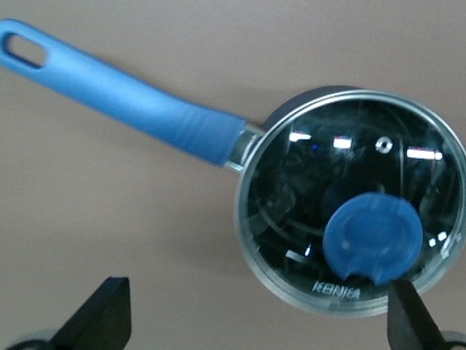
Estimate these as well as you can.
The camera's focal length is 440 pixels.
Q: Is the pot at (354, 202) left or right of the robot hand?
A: From what I can see, right.
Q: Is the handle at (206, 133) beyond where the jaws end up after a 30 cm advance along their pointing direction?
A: nope
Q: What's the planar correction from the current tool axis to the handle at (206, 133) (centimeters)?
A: Move 4.5 cm to the left and 4.3 cm up.
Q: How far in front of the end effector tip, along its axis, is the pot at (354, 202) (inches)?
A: 3.7 in forward.
